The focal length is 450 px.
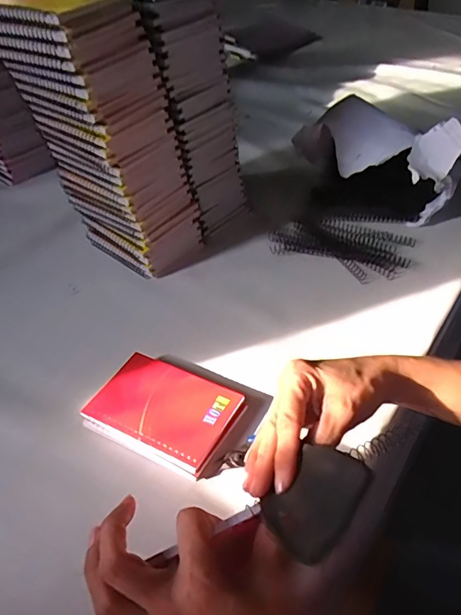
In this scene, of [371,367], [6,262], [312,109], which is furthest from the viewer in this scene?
[312,109]

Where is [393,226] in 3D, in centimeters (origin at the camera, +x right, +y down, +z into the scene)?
(22.5, -11.0, 59.1)

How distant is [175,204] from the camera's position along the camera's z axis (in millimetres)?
577

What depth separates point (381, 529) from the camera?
45.4cm

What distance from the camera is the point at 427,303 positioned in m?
0.499

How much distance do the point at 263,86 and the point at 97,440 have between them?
791mm

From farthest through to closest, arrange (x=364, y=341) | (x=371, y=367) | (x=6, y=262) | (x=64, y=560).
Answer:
1. (x=6, y=262)
2. (x=364, y=341)
3. (x=64, y=560)
4. (x=371, y=367)

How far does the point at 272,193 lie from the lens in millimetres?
687

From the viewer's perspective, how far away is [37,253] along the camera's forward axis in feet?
2.112

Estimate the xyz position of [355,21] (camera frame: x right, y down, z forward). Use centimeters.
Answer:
(36.8, -81.6, 128.5)

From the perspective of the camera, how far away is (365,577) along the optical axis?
0.439m

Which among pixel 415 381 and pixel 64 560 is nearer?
pixel 415 381

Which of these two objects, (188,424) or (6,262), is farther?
(6,262)

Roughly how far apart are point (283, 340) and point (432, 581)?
29.0 centimetres

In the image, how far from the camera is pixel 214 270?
1.961 ft

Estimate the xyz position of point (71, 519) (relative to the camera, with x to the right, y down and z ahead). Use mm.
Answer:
(-128, 179, 399)

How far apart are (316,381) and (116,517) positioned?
0.493 feet

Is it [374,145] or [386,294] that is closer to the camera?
[386,294]

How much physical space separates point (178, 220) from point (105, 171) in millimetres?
106

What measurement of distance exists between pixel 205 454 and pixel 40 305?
0.297m

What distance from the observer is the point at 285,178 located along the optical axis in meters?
0.704

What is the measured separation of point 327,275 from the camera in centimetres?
55.9

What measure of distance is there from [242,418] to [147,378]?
10.2cm
